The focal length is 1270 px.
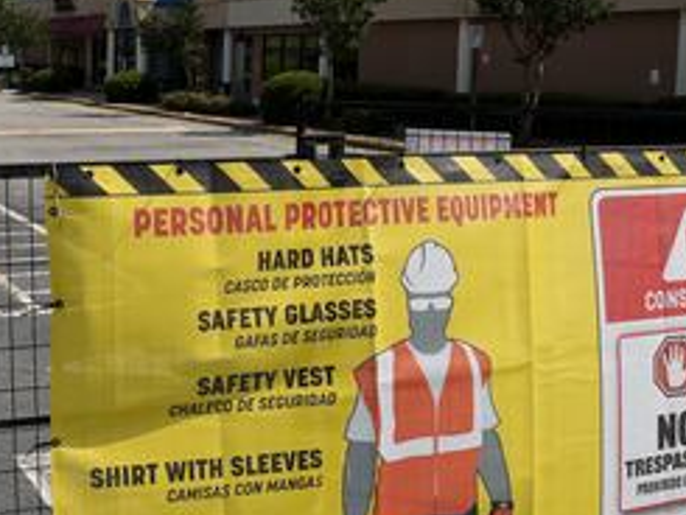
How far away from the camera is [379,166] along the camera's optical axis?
11.9 ft

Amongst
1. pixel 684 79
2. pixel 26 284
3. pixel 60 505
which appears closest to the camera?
pixel 60 505

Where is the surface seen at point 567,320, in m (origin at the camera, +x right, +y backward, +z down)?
(0.70, -3.97, 0.20)

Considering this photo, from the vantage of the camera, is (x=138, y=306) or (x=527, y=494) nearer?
(x=138, y=306)

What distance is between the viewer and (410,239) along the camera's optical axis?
3.65 meters

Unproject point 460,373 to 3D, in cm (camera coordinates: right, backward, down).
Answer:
(34, -374, 34)

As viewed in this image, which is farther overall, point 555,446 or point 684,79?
point 684,79

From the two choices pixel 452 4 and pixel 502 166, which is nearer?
pixel 502 166

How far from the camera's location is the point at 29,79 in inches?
2985

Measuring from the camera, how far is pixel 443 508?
3741 millimetres

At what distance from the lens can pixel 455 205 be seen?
3728 millimetres

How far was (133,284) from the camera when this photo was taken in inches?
128

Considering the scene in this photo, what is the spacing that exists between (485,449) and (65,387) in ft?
4.29

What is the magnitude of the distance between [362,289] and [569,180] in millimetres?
837

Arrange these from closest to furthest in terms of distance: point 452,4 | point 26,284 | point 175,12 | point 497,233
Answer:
point 497,233
point 26,284
point 452,4
point 175,12

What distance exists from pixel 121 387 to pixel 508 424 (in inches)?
48.8

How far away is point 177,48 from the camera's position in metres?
56.3

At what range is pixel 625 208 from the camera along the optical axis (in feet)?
13.4

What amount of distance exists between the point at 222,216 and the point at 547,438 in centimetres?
129

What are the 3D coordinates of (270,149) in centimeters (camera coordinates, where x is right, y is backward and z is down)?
(-180, -3121, -266)

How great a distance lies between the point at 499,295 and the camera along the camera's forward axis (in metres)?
3.82

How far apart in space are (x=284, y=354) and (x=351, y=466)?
394mm

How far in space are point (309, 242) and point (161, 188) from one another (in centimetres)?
45
